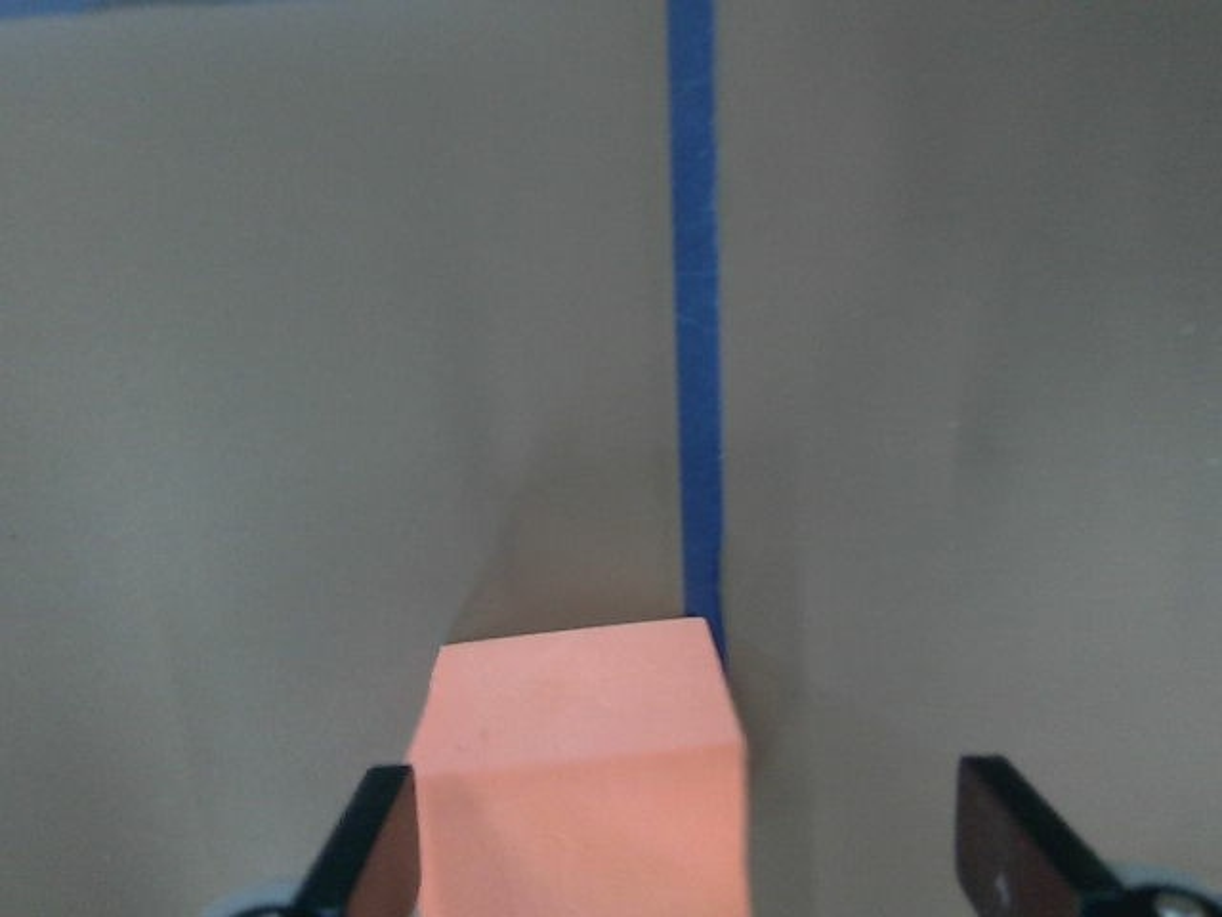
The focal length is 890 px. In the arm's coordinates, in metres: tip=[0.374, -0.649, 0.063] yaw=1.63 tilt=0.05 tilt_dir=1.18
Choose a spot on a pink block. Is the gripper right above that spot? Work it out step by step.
Pink block: at (579, 755)
Going straight down, the gripper lands at: (676, 763)
Error right in the image ≈ -0.018 m
Error up in the image ≈ 0.003 m
Image right, in the arm's axes = (cos(yaw), sin(yaw)) = (cos(1.63), sin(1.63)) = (-0.059, 0.998)
Image up, in the arm's axes = (-sin(yaw), cos(yaw)) = (-0.998, -0.059)
Move = error right × image right + error up × image up = -0.018 × (-0.059, 0.998) + 0.003 × (-0.998, -0.059) = (-0.002, -0.018) m
Target = tip + move = (0.374, -0.649) + (-0.002, -0.018) = (0.372, -0.667) m
Distance to move = √((-0.002)² + (-0.018)²) = 0.018 m
Lined up (within 0.02 m)? 0.018 < 0.02, so yes
